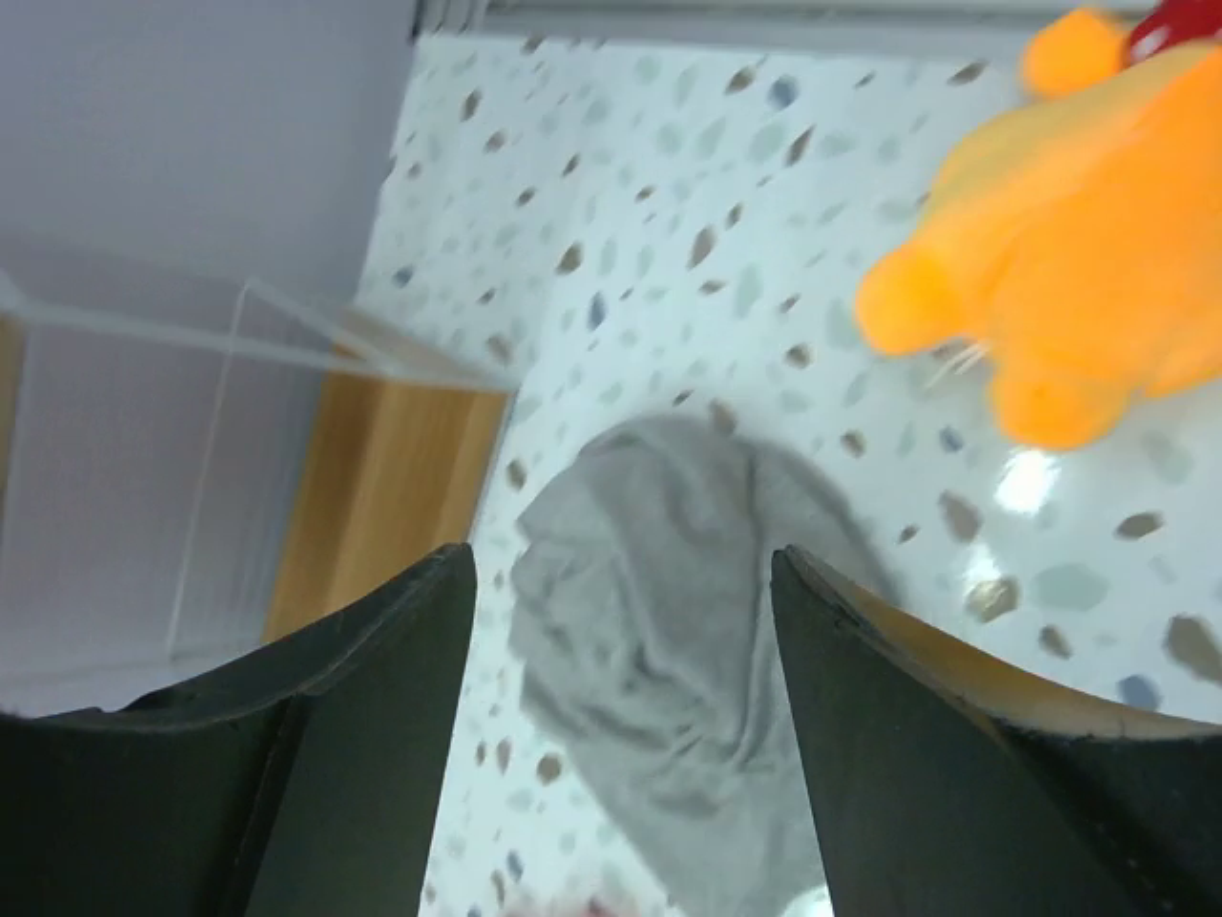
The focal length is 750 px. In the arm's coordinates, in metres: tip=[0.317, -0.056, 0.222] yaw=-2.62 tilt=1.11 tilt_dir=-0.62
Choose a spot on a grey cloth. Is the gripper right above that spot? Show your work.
Grey cloth: at (642, 635)
Where the gripper would land: (944, 544)
Gap right in the picture ≈ -0.101 m
Gap up in the picture ≈ -0.038 m
Picture right, in the arm's axes = (cos(yaw), sin(yaw)) = (cos(-2.62), sin(-2.62)) = (-0.867, -0.498)
Picture up, in the arm's axes = (-sin(yaw), cos(yaw)) = (0.498, -0.867)
Move = gap right × picture right + gap up × picture up = -0.101 × (-0.867, -0.498) + (-0.038) × (0.498, -0.867) = (0.069, 0.083) m
Target = tip + move = (0.317, -0.056) + (0.069, 0.083) = (0.386, 0.027) m
Distance to move = √(0.069² + 0.083²) = 0.108 m
Lined up (within 0.02 m)? 0.108 ≥ 0.02, so no
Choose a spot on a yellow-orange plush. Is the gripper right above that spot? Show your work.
Yellow-orange plush: at (1062, 249)
Where the gripper would land: (944, 544)
Gap right in the picture ≈ 0.060 m
Gap up in the picture ≈ 0.087 m
Picture right, in the arm's axes = (cos(yaw), sin(yaw)) = (cos(-2.62), sin(-2.62)) = (-0.867, -0.498)
Picture up, in the arm's axes = (-sin(yaw), cos(yaw)) = (0.498, -0.867)
Move = gap right × picture right + gap up × picture up = 0.060 × (-0.867, -0.498) + 0.087 × (0.498, -0.867) = (-0.009, -0.105) m
Target = tip + move = (0.317, -0.056) + (-0.009, -0.105) = (0.308, -0.161) m
Distance to move = √((-0.009)² + (-0.105)²) = 0.105 m
Lined up (within 0.02 m)? 0.105 ≥ 0.02, so no
